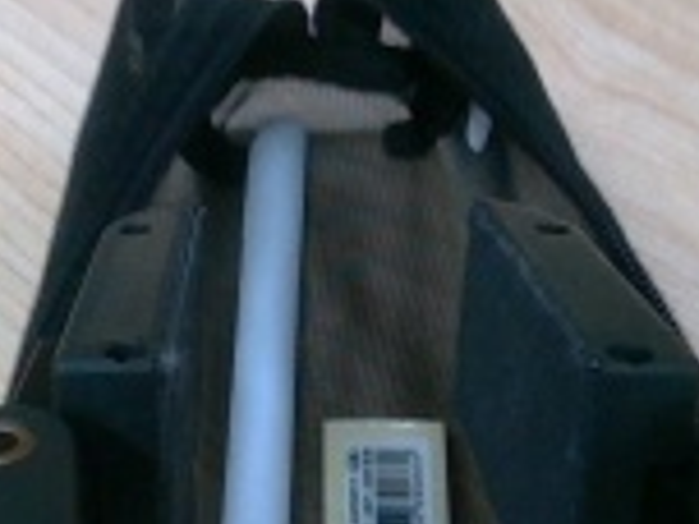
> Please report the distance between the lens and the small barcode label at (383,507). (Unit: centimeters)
19.2 centimeters.
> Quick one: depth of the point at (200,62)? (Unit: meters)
0.156 meters.
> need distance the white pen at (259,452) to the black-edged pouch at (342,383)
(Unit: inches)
1.0 inches.
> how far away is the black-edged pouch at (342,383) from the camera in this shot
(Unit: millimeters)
206 millimeters.
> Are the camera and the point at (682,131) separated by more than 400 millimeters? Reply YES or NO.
NO.
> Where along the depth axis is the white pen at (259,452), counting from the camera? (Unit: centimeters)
19.1 centimeters.
